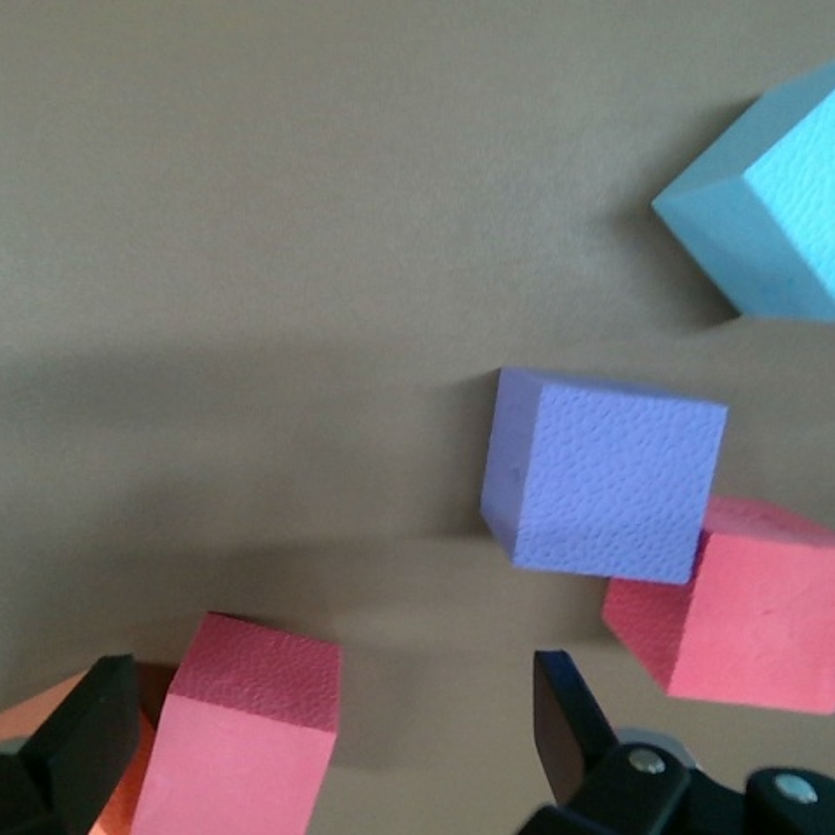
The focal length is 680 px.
The lateral shift required before the jaws line up with the red block @ column 246, row 731 is 1.3 inches to the left.
Getting the TCP in line with the purple block @ column 602, row 474 takes 3.2 inches to the right and 1.4 inches up.
The lateral offset of the orange block @ column 26, row 710 from the gripper fingertips is 5.2 inches to the left.
For the jaws to point directly at the orange block @ column 26, row 710, the camera frame direction is down.
Only counting the approach direction, the purple block @ column 602, row 474 is forward of the fingertip plane by 2.1 inches.
The axial distance from the jaws to the orange block @ column 26, row 710 is 4.1 inches.
